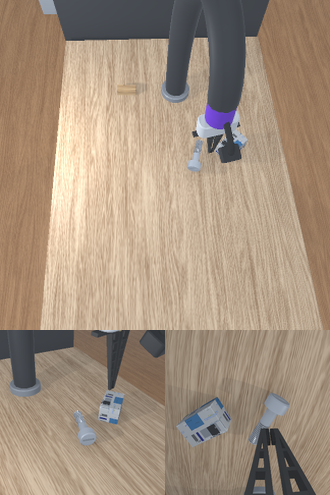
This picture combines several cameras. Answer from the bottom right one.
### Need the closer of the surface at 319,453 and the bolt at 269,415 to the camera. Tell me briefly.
Going with the bolt at 269,415.

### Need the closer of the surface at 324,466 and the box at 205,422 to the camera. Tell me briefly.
Going with the box at 205,422.

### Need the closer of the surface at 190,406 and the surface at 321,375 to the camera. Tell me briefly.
Going with the surface at 321,375.

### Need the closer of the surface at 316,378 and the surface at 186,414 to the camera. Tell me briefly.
Going with the surface at 316,378.

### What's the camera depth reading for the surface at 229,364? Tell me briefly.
The surface at 229,364 sits about 22.8 cm away.

